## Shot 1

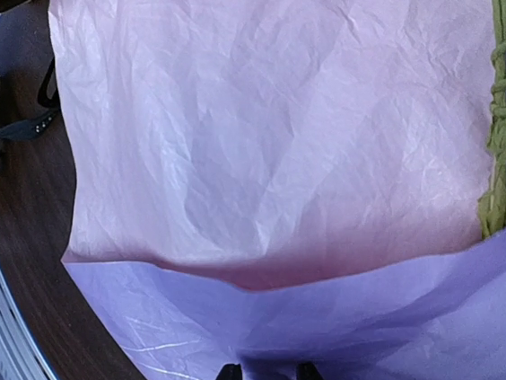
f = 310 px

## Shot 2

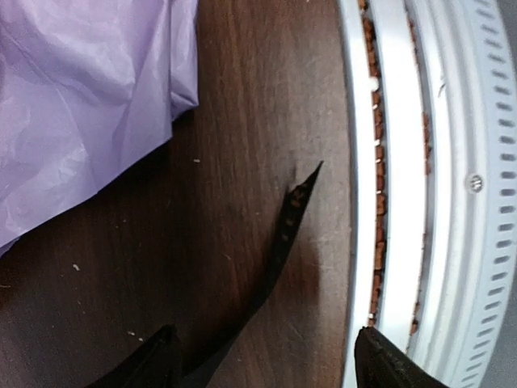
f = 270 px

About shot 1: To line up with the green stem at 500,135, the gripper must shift right.
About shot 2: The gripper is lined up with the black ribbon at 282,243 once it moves 7 mm to the right and 15 mm up.
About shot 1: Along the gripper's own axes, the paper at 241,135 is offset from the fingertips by 10 mm to the left, 70 mm up and 47 mm forward.
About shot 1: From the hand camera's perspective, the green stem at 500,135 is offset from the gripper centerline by 80 mm up.
